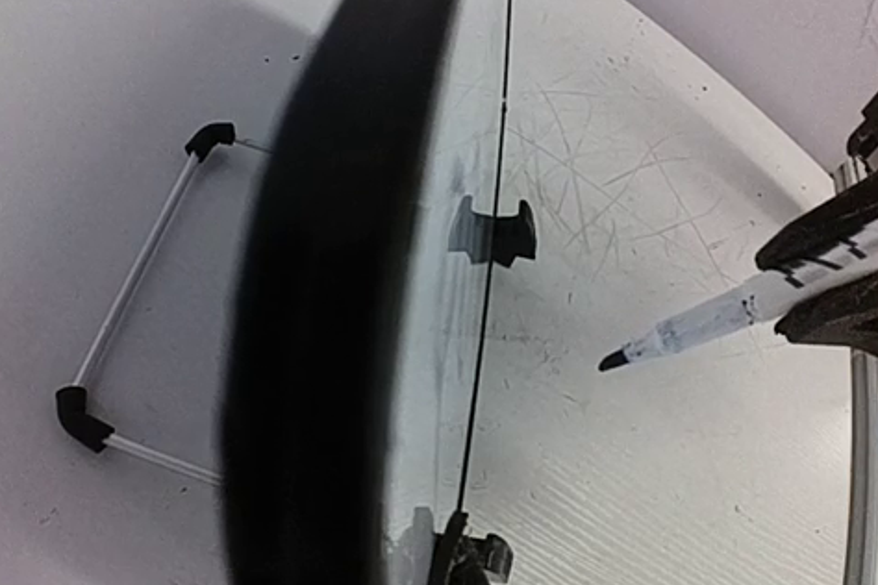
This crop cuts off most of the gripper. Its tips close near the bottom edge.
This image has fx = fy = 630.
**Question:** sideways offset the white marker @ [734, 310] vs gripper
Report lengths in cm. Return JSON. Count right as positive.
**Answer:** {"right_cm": 6.7}

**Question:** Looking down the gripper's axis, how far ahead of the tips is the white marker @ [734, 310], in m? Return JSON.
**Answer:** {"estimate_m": 0.039}

